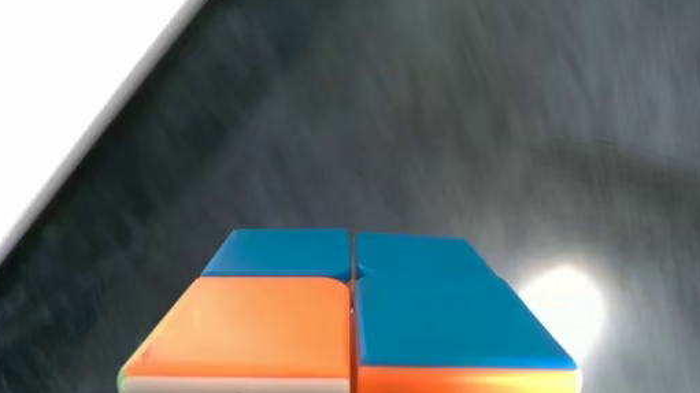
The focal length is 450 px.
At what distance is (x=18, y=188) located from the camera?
0.225 metres

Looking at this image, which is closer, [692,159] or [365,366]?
[365,366]

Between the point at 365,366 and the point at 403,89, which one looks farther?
the point at 403,89

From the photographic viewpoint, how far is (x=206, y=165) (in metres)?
0.313

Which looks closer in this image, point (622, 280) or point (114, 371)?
point (622, 280)

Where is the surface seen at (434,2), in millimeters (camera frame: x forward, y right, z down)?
(297, 56, -127)

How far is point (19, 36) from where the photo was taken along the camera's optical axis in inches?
9.16

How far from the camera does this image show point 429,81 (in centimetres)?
29.4

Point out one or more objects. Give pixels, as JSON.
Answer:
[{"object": "cube", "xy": [352, 330]}]

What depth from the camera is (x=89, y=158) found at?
32.1 centimetres

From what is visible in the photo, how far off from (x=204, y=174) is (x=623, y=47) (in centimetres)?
28.2

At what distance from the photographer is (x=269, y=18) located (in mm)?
316

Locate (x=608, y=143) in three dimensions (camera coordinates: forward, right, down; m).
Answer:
(0.273, 0.158, -0.033)

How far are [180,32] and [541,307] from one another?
307mm

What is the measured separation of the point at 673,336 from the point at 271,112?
28.8 cm

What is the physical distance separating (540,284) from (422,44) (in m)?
0.170

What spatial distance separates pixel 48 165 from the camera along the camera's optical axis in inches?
9.05

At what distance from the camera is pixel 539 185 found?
0.278 m
